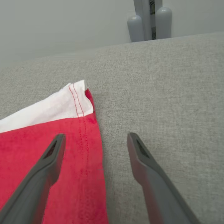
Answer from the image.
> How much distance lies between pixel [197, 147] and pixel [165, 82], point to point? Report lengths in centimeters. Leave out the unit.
6.8
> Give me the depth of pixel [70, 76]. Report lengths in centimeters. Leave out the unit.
20.2
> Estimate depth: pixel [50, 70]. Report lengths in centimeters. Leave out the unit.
22.7
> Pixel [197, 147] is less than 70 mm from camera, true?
Nope.
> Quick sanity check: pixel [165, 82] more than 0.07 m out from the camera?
Yep.
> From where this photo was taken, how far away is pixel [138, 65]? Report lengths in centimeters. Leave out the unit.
18.0
